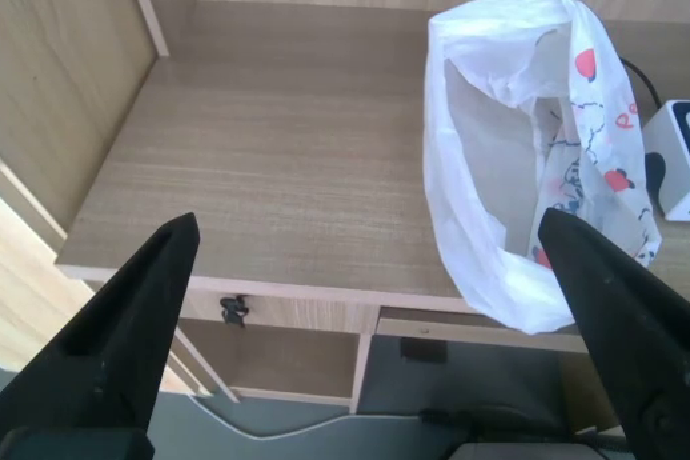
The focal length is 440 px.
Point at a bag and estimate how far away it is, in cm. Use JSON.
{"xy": [526, 156], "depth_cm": 47.8}
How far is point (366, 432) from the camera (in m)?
0.974
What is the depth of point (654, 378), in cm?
8.3
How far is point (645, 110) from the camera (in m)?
0.533
